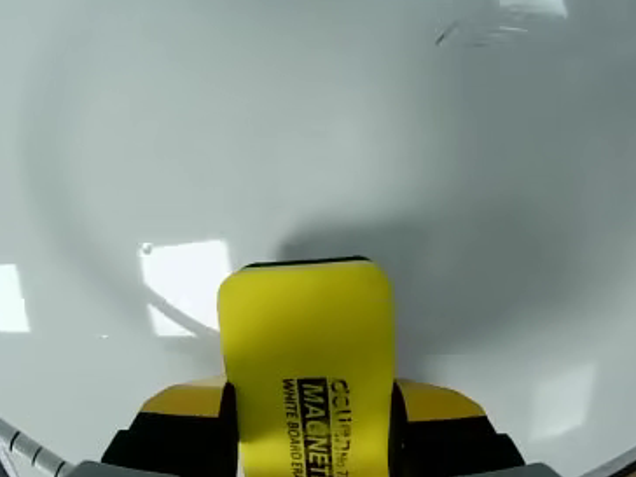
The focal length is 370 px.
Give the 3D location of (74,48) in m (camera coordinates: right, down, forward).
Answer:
(-0.125, -0.096, 0.139)

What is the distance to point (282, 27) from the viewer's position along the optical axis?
0.447ft

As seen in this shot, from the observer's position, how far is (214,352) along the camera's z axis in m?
0.15

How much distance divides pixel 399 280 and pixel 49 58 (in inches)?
8.19

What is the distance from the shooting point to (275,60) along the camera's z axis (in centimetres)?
13.8

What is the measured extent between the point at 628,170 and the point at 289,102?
170 mm

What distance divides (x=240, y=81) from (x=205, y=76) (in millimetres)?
16

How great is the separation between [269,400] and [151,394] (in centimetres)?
9.8

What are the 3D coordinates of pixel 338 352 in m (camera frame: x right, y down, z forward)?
(0.005, 0.030, 0.094)

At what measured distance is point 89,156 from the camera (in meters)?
0.14

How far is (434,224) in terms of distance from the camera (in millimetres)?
142

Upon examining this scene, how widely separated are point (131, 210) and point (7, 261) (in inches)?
3.77

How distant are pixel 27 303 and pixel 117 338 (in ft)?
0.21

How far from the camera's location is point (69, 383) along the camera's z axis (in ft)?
0.52

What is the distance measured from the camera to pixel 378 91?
13.8 centimetres

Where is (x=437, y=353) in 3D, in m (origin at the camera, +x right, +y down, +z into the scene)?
(0.051, 0.050, 0.148)

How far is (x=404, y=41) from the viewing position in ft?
0.44

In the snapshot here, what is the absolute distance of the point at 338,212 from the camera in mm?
143
